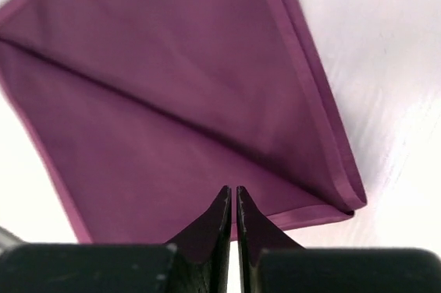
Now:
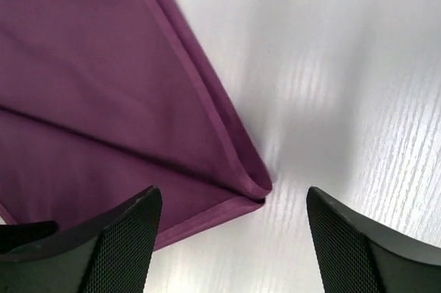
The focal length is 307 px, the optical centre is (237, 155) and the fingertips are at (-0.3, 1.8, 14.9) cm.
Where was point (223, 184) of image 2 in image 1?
[307, 185]
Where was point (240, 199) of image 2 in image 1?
[328, 208]
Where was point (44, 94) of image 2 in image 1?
[117, 62]
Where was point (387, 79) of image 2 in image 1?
out of view
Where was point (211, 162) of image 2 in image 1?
[302, 162]
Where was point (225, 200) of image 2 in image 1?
[312, 205]
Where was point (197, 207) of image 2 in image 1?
[278, 204]
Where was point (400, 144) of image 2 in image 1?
out of view
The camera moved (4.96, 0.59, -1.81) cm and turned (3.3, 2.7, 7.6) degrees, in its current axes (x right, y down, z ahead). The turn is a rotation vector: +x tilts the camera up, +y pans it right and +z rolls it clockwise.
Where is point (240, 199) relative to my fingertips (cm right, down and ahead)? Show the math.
In image 1: (328, 208)
Lens distortion: small
Corrected for the turn = (328, 208) rotated by (-3.3, -2.7, -7.6) degrees = (321, 214)
Disparity in x = 321 − 240 = 81 px
Pixels from centre = 321 − 237 = 84 px
Depth = (focal length × move right − pixels from centre × move ahead) ÷ disparity = (307 × 4.96 − 84 × (-1.81)) ÷ 81 = (1522.72 − (-152.04)) ÷ 81 = 1674.76 ÷ 81 = 20.7 cm
Right of the camera = (x − centre x) × depth ÷ focal length = (240 − 237) × 20.7 ÷ 307 = 0.2 cm
Down from the camera = (y − centre y) × depth ÷ focal length = (199 − 155) × 20.7 ÷ 307 = 3.0 cm
Offset = (right, down, depth) − fingertips = (0.2, 3.0, 20.7) − (-0.3, 1.8, 14.9) = (0.5, 1.2, 5.8) cm
Between the fingers? no
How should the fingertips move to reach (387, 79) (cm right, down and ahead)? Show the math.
In image 1: out of view, so can't triangulate
Depth by eye ≈ 16.7 cm
Right of the camera = (x − centre x) × depth ÷ focal length = (387 − 237) × 16.7 ÷ 307 = 8.2 cm
Down from the camera = (y − centre y) × depth ÷ focal length = (79 − 155) × 16.7 ÷ 307 = -4.1 cm
Offset = (right, down, depth) − fingertips = (8.2, -4.1, 16.7) − (-0.3, 1.8, 14.9) = (8.5, -5.9, 1.8) cm
Between the fingers? no
